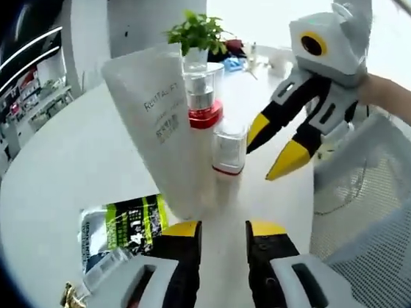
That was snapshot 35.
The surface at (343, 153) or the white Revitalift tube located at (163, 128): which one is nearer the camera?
The white Revitalift tube located at (163, 128) is in front.
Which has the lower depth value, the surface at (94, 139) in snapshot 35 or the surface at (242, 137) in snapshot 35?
Pretty sure it's the surface at (242, 137) in snapshot 35.
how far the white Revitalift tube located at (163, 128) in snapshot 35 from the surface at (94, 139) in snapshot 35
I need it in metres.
It comes to 0.369 meters.
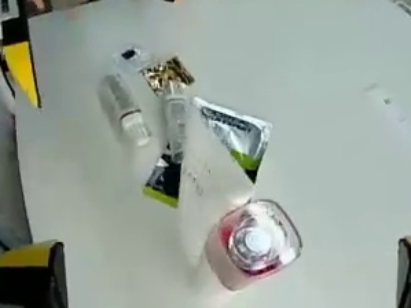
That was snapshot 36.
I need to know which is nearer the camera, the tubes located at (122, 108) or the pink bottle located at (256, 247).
The pink bottle, by the look of it.
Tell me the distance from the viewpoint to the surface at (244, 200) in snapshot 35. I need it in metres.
Somewhere near 0.206 meters.
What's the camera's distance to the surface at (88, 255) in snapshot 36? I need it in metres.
0.275 meters or so.
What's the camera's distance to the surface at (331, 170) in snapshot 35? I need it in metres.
Close to 0.199 meters.
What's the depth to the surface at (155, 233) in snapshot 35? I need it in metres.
Maybe 0.173 meters.
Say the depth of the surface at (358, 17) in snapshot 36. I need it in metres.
It's roughly 0.652 meters from the lens.
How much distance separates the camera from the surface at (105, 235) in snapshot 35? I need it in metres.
The camera is 0.165 meters from the surface at (105, 235) in snapshot 35.
